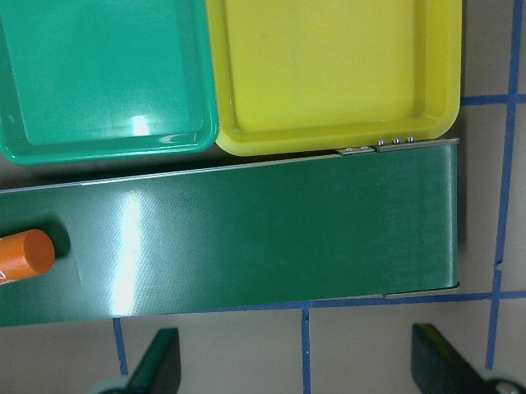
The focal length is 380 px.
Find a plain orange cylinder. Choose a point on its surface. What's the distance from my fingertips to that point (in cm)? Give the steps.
Where the fingertips would meet: at (293, 337), depth ≈ 16.0 cm
Plain orange cylinder: at (28, 250), depth ≈ 37.3 cm
Forward = object depth - fingertip depth = 37.3 - 16.0 = 21.3 cm
Right of the fingertips ≈ -24.7 cm
Down from the fingertips ≈ -0.4 cm
Total distance = √(forward² + right² + down²) = √(21.3² + (-24.7)² + (-0.4)²) = 32.6 cm
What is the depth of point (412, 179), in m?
0.379
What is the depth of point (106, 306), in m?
0.413
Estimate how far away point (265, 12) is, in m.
0.407
